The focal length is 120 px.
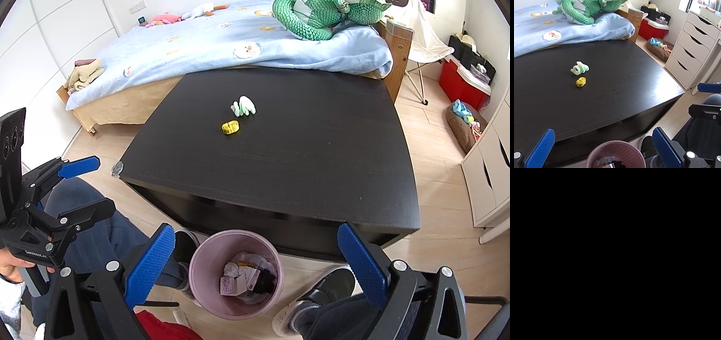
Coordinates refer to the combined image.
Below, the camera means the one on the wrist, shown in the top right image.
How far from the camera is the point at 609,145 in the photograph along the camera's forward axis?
1.351 ft

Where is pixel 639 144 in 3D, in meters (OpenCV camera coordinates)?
(0.129, 0.333, 0.609)

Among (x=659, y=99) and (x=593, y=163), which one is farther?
(x=593, y=163)

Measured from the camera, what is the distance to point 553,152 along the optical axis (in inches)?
11.70

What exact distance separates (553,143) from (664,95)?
347mm

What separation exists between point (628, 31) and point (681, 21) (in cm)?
138.4

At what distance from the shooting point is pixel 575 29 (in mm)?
494

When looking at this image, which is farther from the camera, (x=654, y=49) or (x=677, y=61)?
(x=654, y=49)

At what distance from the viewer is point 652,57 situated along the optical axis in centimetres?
137.0

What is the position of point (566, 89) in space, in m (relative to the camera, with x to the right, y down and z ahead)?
(-0.138, 0.013, 0.307)

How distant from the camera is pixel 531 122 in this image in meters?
0.22

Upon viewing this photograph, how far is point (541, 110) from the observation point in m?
0.24

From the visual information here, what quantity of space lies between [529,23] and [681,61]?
4.341 ft

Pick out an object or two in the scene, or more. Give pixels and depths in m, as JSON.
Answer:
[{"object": "blue blanket", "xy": [523, 27], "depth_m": 0.551}, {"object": "pink trash bin", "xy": [615, 167], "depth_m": 0.466}, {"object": "green plush toy", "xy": [590, 7], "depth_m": 0.542}, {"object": "table", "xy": [602, 108], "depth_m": 0.288}]

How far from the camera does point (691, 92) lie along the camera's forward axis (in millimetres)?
1093

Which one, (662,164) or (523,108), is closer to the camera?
(523,108)

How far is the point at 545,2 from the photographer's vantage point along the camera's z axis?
40.93 inches

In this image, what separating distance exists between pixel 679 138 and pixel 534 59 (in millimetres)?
578
